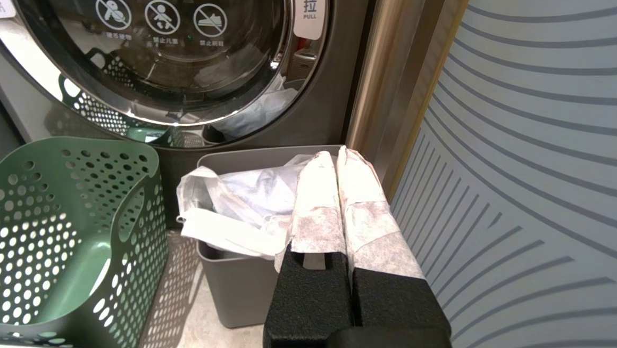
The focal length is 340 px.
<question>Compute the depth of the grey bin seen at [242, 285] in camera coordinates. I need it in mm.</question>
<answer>approx. 598 mm</answer>
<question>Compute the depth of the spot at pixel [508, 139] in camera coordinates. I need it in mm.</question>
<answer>approx. 209 mm</answer>
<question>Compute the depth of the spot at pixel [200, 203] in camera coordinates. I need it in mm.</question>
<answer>approx. 610 mm</answer>
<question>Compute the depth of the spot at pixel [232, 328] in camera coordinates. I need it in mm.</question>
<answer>approx. 744 mm</answer>
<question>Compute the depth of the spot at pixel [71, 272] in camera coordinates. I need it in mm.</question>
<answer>approx. 792 mm</answer>
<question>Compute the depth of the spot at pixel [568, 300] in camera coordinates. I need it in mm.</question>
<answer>approx. 195 mm</answer>
